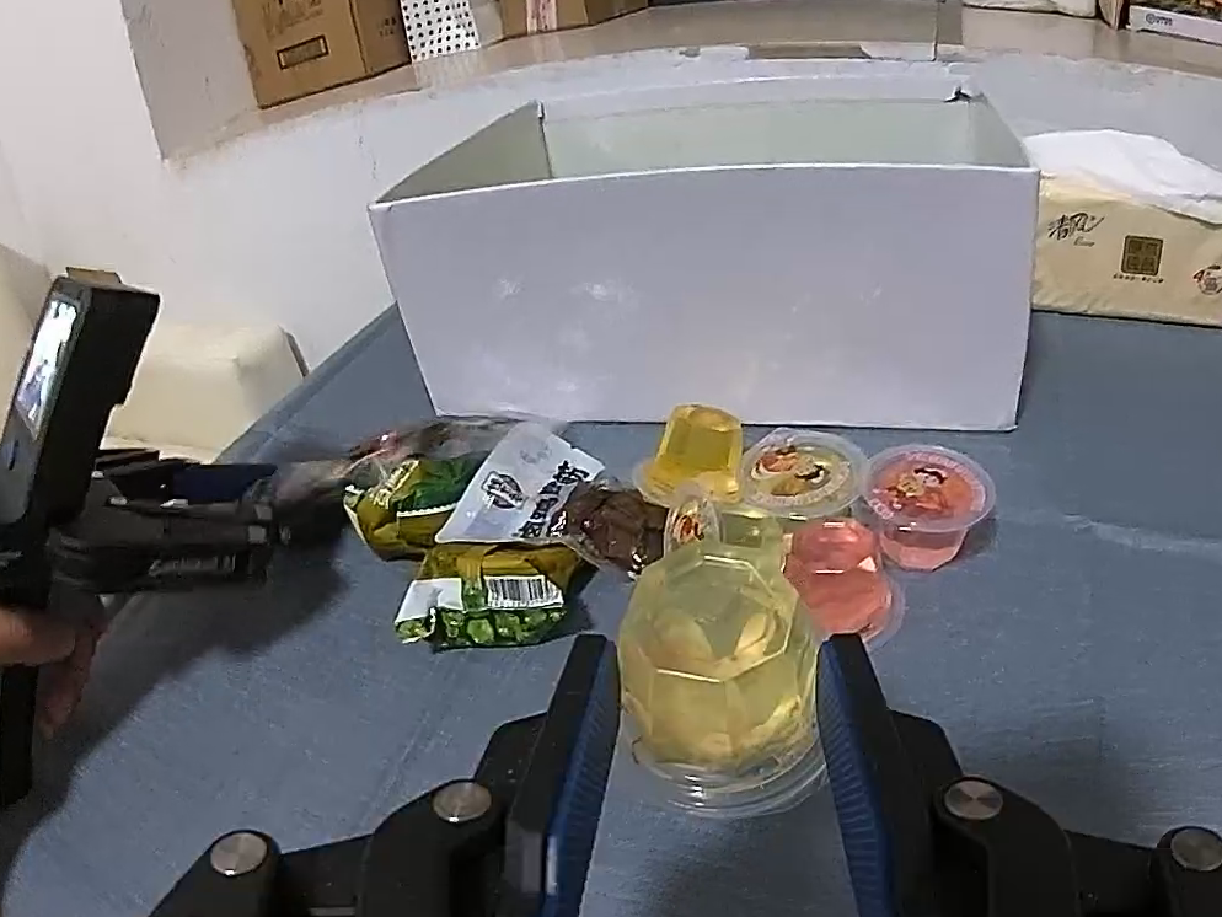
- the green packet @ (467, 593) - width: 3.5 cm
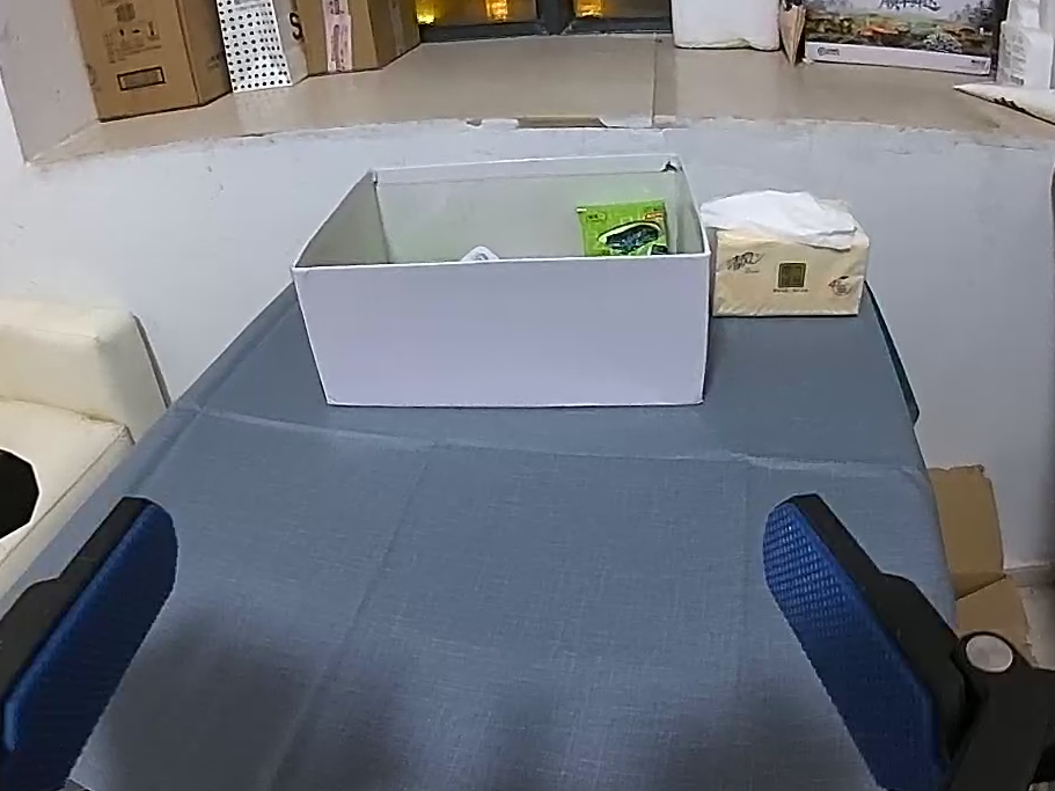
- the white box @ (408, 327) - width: 28.1 cm
